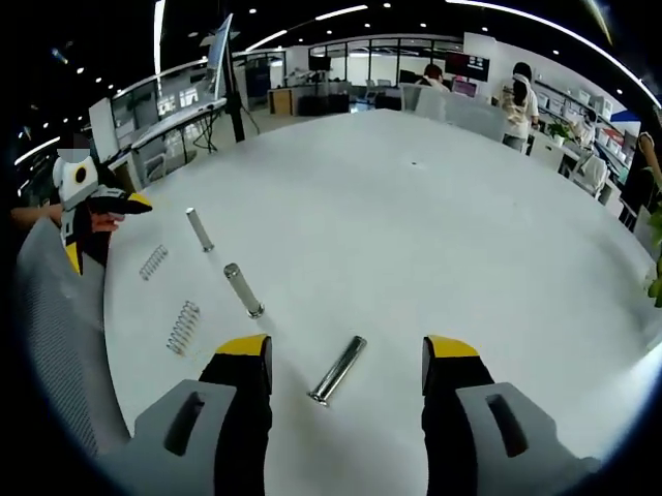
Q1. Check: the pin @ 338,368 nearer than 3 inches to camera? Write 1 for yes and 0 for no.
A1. 0

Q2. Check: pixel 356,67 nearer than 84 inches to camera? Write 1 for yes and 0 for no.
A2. 0

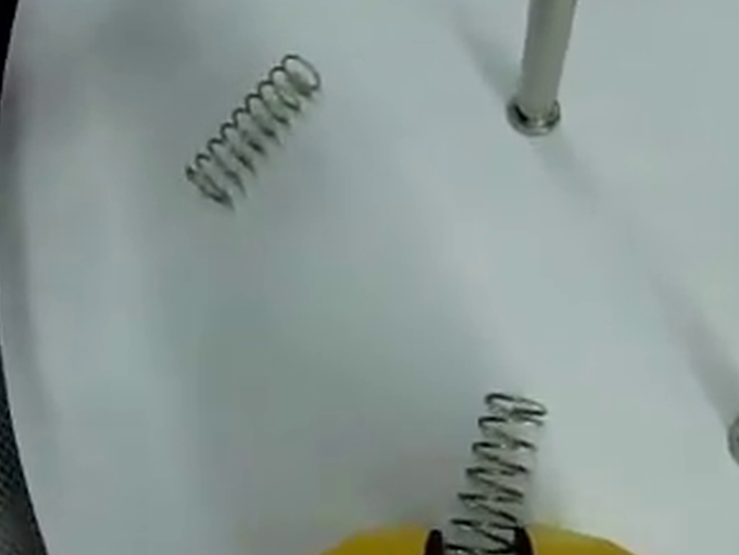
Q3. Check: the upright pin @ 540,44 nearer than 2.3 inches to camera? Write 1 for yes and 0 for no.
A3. 0

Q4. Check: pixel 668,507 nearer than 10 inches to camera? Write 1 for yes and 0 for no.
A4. 1

